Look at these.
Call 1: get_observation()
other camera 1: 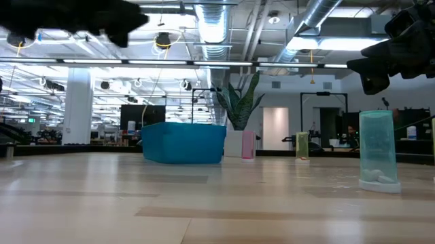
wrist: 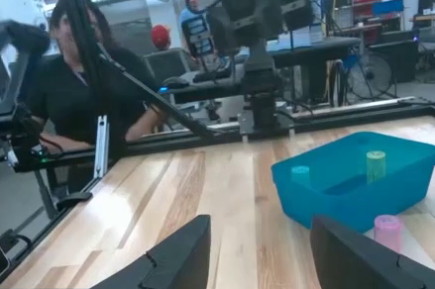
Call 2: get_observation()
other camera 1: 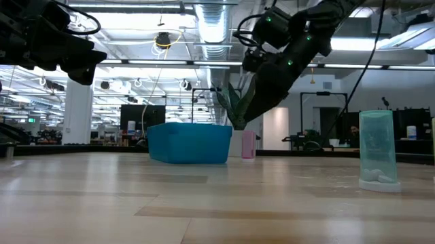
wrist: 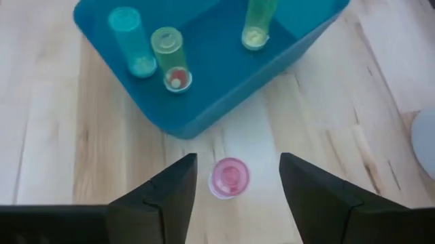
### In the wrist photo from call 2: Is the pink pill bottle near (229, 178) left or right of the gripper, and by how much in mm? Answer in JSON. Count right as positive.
{"right_mm": -4}

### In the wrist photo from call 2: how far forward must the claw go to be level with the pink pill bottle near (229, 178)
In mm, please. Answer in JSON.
{"result_mm": 12}

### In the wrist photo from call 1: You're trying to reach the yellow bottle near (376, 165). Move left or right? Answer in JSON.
{"result": "right"}

